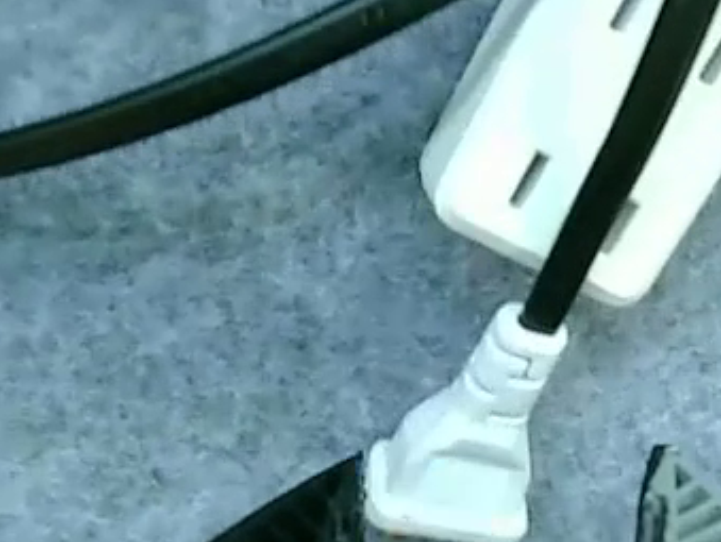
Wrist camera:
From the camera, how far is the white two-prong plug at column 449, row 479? The white two-prong plug at column 449, row 479 sits about 5.1 inches away.
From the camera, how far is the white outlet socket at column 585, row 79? The white outlet socket at column 585, row 79 sits about 4.1 inches away.
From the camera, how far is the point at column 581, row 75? The point at column 581, row 75 sits about 4.1 inches away.
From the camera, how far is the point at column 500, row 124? The point at column 500, row 124 sits about 4.2 inches away.
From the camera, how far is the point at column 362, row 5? The point at column 362, row 5 sits about 4.2 inches away.
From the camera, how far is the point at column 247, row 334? The point at column 247, row 334 sits about 5.5 inches away.
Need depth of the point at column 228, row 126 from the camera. 5.0 inches.
